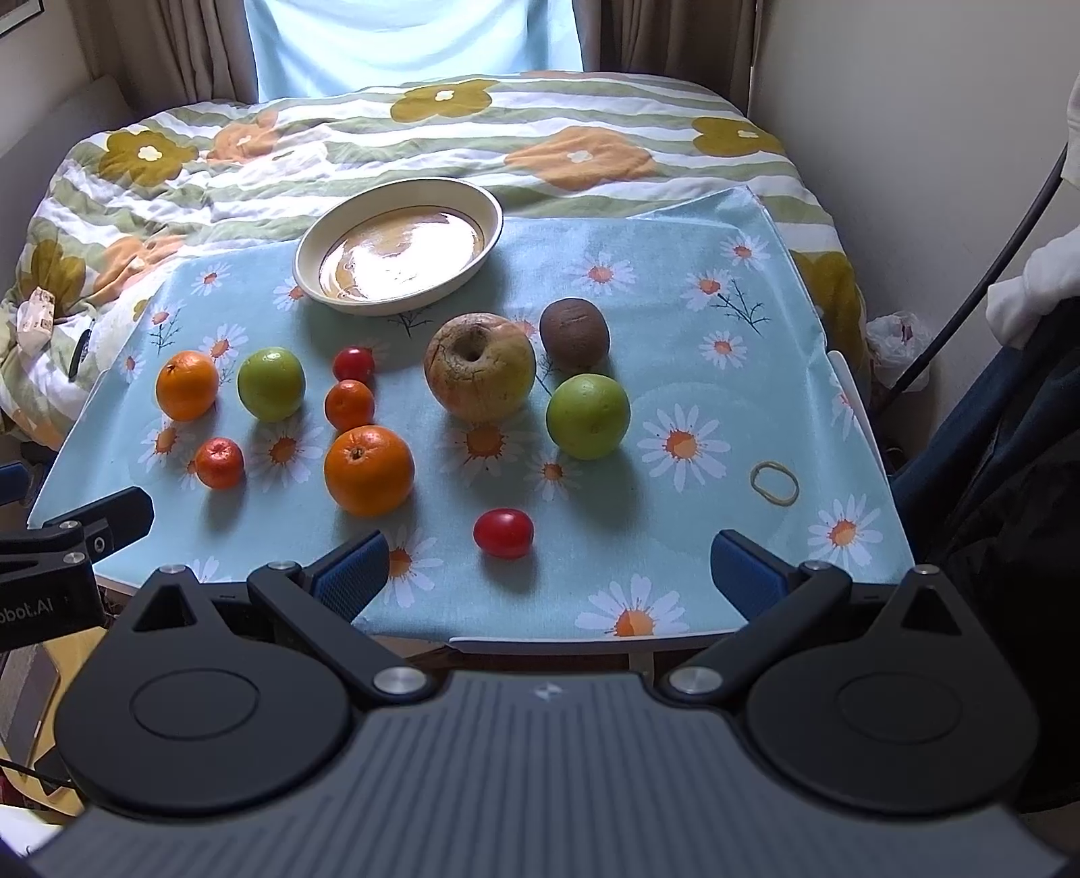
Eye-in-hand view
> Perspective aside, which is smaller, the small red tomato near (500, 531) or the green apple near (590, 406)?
the small red tomato
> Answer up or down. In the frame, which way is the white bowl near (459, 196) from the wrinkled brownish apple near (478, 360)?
up
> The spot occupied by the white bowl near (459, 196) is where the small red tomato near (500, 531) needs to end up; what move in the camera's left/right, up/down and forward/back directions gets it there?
left: 6.2 cm, up: 28.8 cm, forward: 19.2 cm
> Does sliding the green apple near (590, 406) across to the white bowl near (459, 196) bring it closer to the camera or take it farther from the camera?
farther
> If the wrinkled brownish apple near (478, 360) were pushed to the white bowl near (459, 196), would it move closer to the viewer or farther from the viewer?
farther
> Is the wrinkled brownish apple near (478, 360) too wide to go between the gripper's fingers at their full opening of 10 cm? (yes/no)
no
